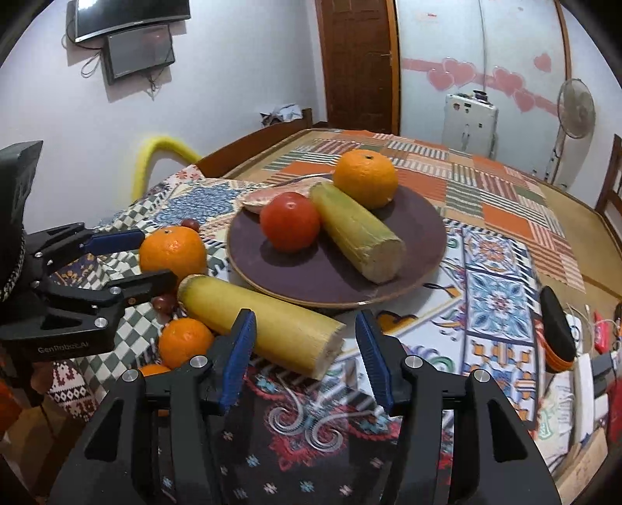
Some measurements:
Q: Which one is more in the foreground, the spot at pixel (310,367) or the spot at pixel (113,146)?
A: Looks like the spot at pixel (310,367).
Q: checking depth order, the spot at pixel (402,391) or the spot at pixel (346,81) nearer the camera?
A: The spot at pixel (402,391) sits closer.
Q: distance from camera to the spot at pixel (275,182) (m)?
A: The spot at pixel (275,182) sits about 0.758 m away.
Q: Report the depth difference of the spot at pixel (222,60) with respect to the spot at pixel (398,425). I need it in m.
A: The spot at pixel (222,60) is farther by 1.067 m.
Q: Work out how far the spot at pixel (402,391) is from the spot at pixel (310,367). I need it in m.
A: Estimated: 0.054 m.
